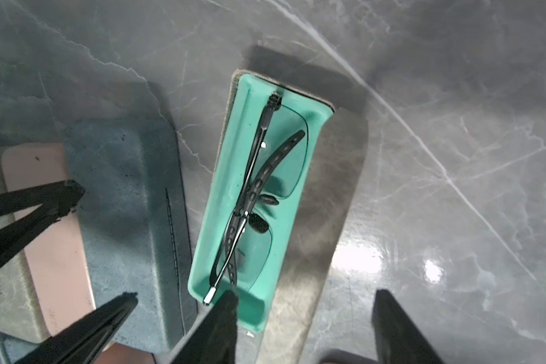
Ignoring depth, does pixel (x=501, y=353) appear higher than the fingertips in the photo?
no

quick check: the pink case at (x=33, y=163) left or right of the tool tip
left

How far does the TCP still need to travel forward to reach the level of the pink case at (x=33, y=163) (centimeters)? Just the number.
11.0

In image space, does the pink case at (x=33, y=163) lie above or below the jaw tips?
above

